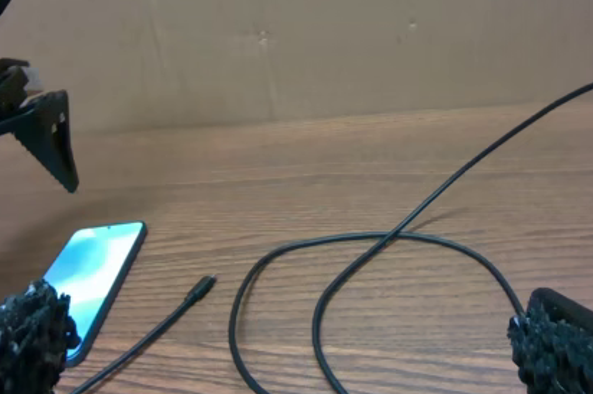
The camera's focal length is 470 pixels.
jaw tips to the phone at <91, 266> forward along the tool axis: 10 inches
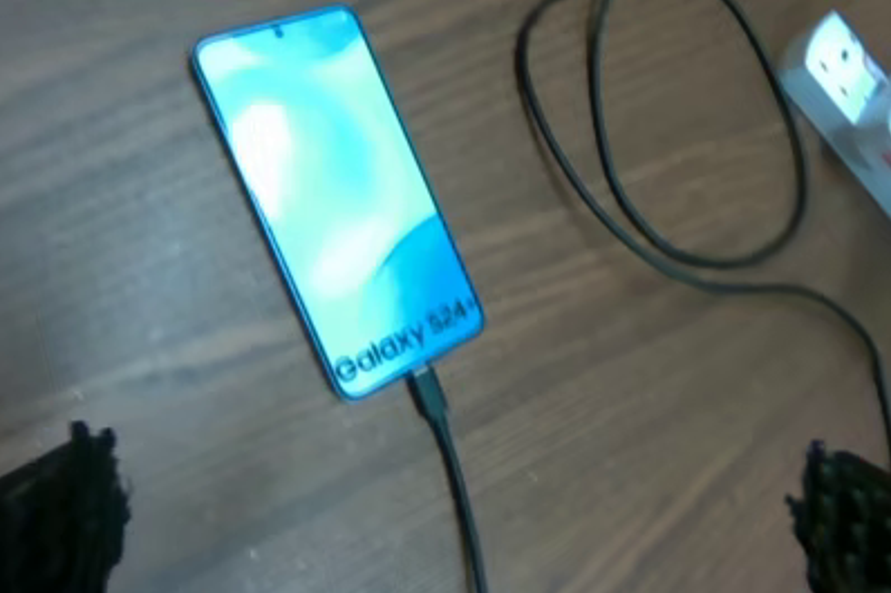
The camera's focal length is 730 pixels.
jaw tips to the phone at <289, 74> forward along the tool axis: 9 inches
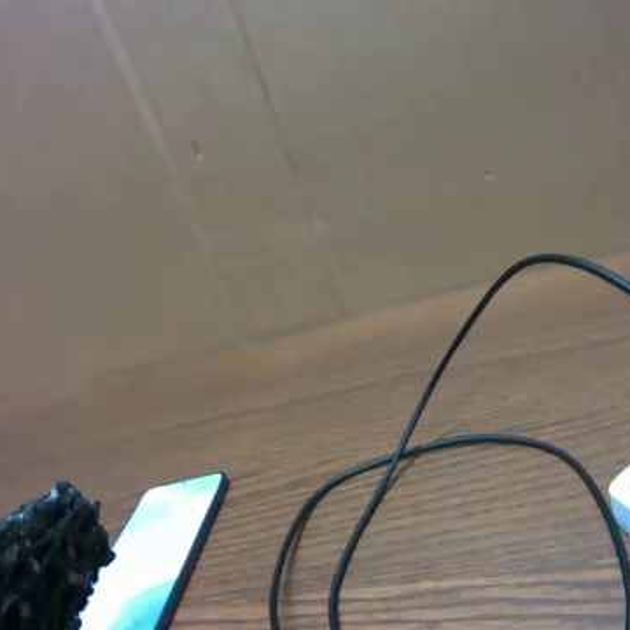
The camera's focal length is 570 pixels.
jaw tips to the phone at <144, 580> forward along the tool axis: 7 inches
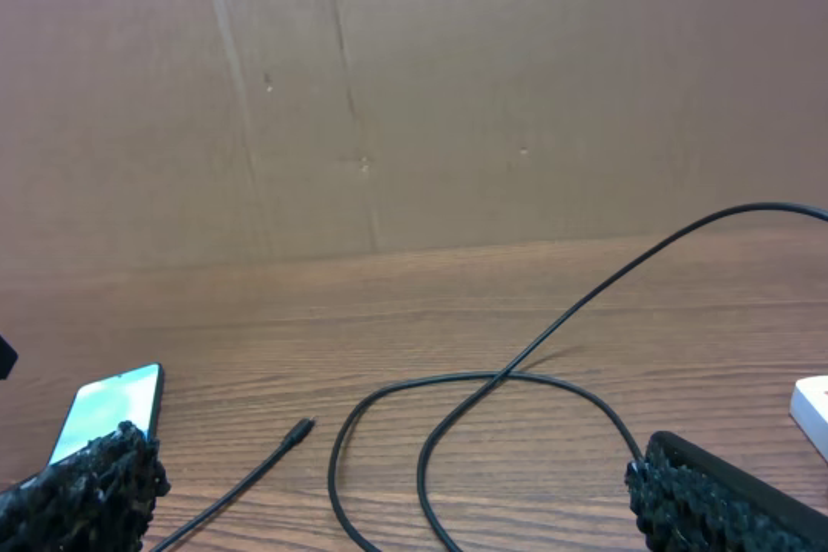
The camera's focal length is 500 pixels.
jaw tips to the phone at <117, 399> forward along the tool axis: 11 inches
